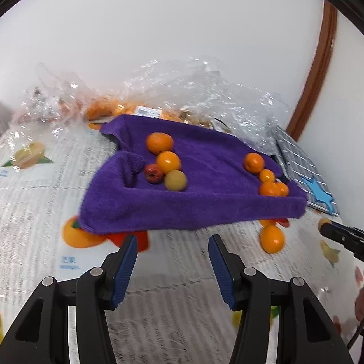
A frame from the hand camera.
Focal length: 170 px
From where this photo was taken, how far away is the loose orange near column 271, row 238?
18.2 cm
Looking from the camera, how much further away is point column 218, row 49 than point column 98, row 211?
25.4 cm
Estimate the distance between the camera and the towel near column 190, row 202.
16.7 cm
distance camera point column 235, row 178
29.1 cm
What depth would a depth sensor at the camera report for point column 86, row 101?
28.3 cm
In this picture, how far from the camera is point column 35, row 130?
18.9 cm
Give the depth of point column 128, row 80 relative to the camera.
34.7 cm
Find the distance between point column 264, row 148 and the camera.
38.7 cm
